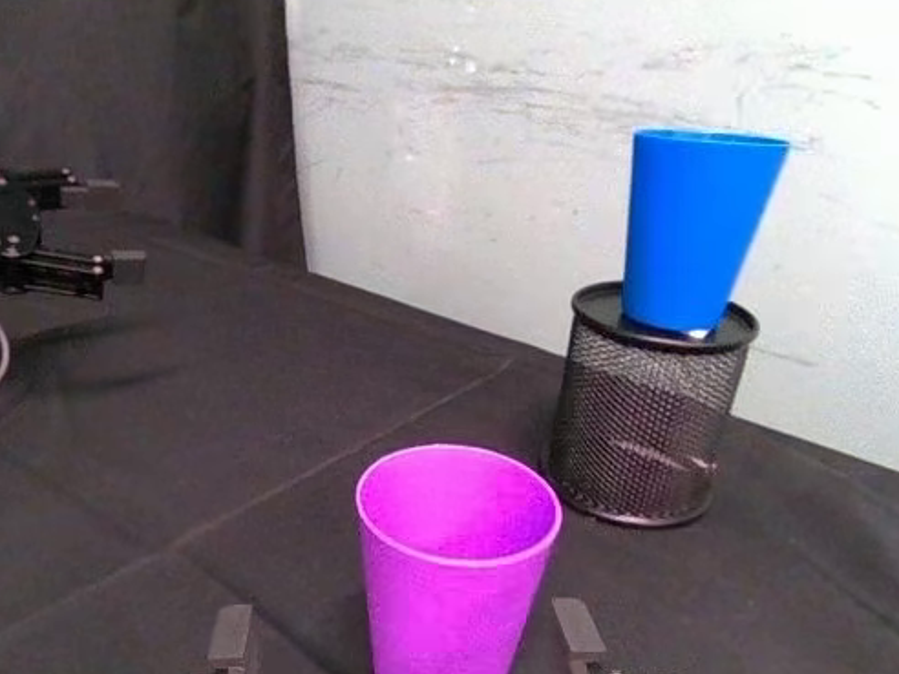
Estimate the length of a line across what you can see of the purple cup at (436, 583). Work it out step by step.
True span ≈ 5.2 cm
Edges: (363, 558), (527, 615)
Span in pixels = √((527 - 363)² + (615 - 558)²) = 174 px
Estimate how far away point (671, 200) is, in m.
0.299
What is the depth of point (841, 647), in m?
0.279
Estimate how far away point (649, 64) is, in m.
0.680
